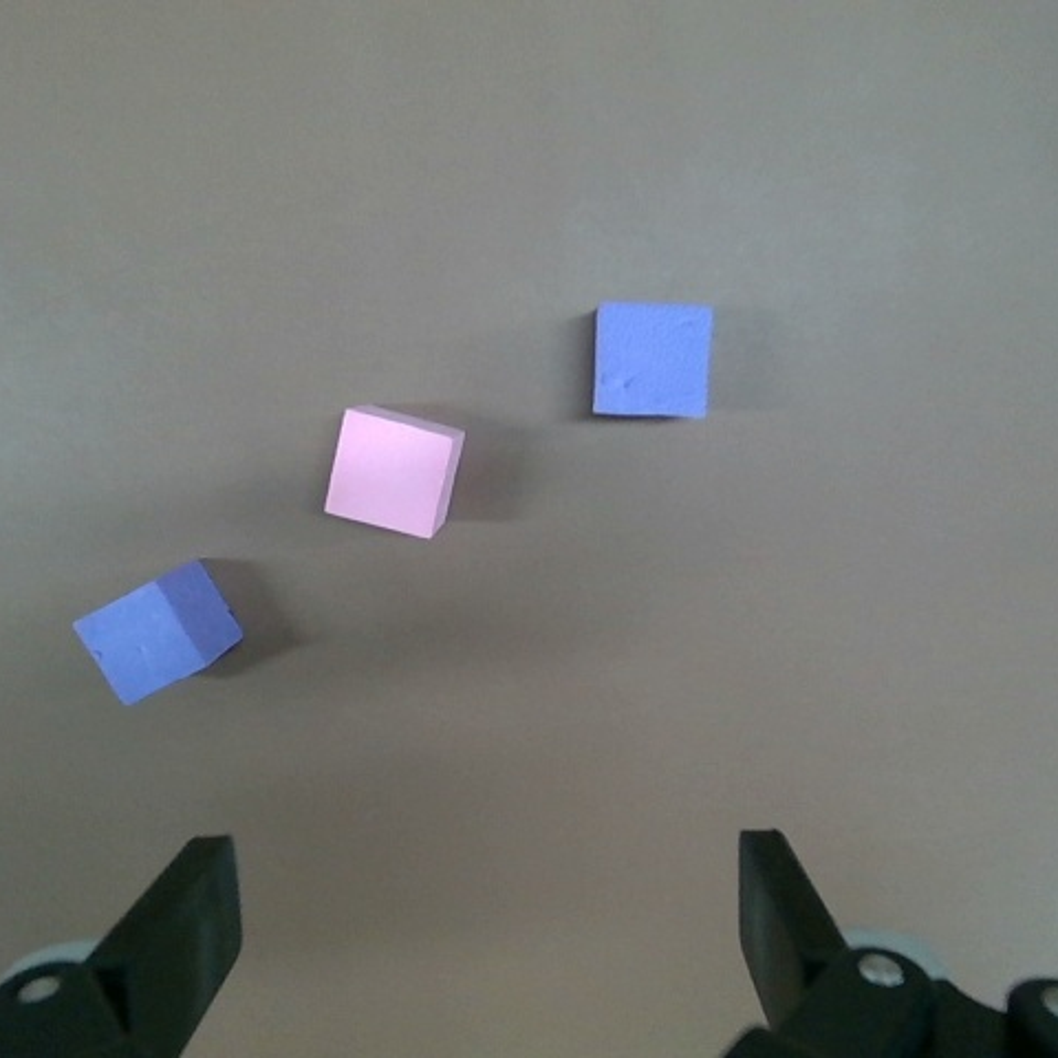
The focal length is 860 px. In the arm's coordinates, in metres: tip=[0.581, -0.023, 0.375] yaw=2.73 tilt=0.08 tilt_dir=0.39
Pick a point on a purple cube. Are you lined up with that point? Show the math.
Purple cube: pixel (168, 629)
Where the gripper would land: (558, 522)
Offset right in the picture ≈ -0.224 m
Offset up in the picture ≈ -0.051 m
Picture right, in the arm's axes = (cos(yaw), sin(yaw)) = (cos(2.73), sin(2.73)) = (-0.916, 0.400)
Picture up, in the arm's axes = (-sin(yaw), cos(yaw)) = (-0.400, -0.916)
Move = offset right × picture right + offset up × picture up = -0.224 × (-0.916, 0.400) + (-0.051) × (-0.400, -0.916) = (0.226, -0.043) m
New position = tip + move = (0.581, -0.023) + (0.226, -0.043) = (0.807, -0.066) m
Length of the move = √(0.226² + (-0.043)²) = 0.230 m
Lined up (within 0.02 m)? 0.230 ≥ 0.02, so no
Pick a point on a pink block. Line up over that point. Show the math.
Pink block: pixel (397, 461)
Where the gripper would land: (558, 522)
Offset right in the picture ≈ -0.086 m
Offset up in the picture ≈ 0.045 m
Picture right, in the arm's axes = (cos(yaw), sin(yaw)) = (cos(2.73), sin(2.73)) = (-0.916, 0.400)
Picture up, in the arm's axes = (-sin(yaw), cos(yaw)) = (-0.400, -0.916)
Move = offset right × picture right + offset up × picture up = -0.086 × (-0.916, 0.400) + 0.045 × (-0.400, -0.916) = (0.061, -0.076) m
New position = tip + move = (0.581, -0.023) + (0.061, -0.076) = (0.642, -0.099) m
Length of the move = √(0.061² + (-0.076)²) = 0.097 m
Lined up before the move (within 0.02 m)? 0.097 ≥ 0.02, so no
